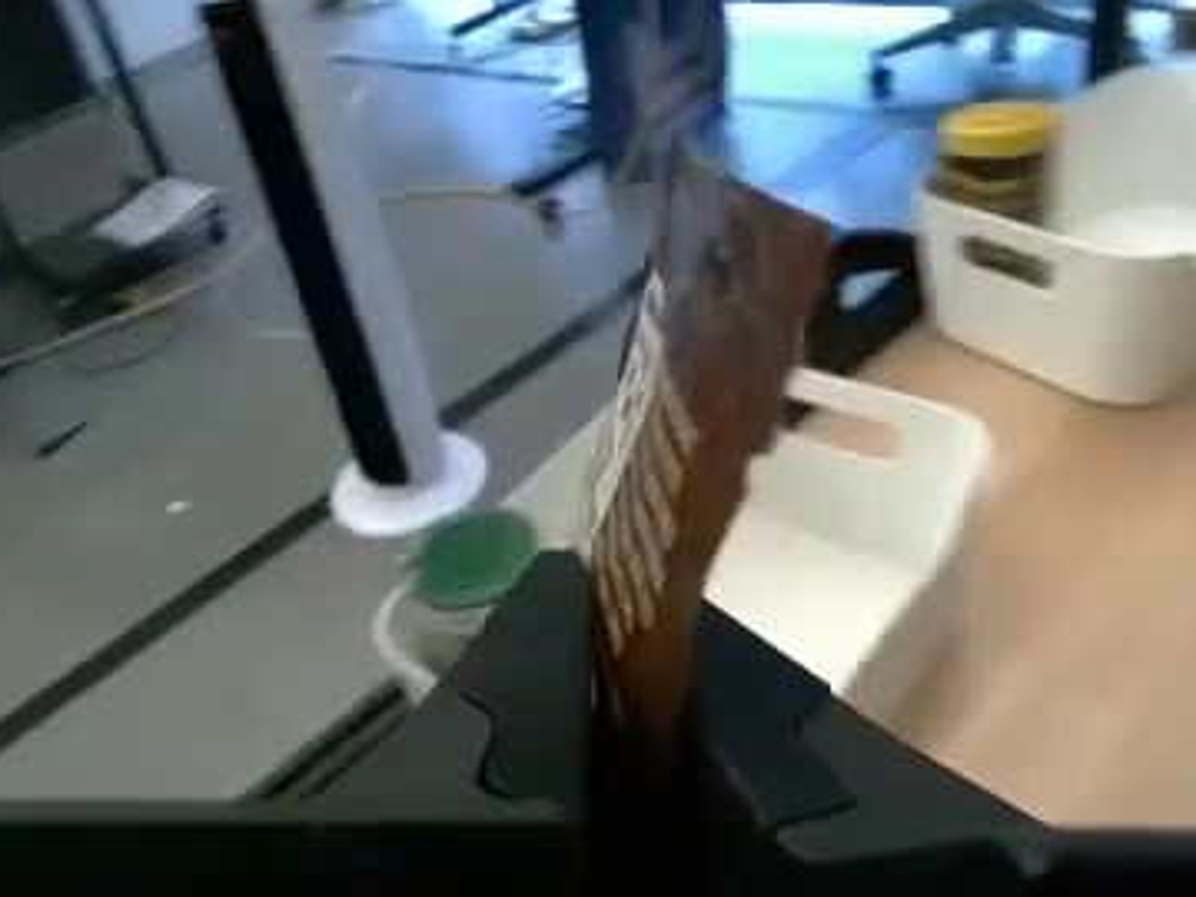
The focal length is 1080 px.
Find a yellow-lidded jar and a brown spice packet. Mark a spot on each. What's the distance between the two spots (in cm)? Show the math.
Yellow-lidded jar: pixel (995, 131), depth: about 49.1 cm
Brown spice packet: pixel (735, 343), depth: about 7.8 cm
Difference across the image: about 25.6 cm
Depth difference = 49.1 - 7.8 = 41.3 cm
Total distance = sqrt(difference across the image^2 + depth difference^2) = sqrt(25.6^2 + 41.3^2) = 48.6 cm
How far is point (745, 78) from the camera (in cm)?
331.7
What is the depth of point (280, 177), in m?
1.579
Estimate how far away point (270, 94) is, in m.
1.493
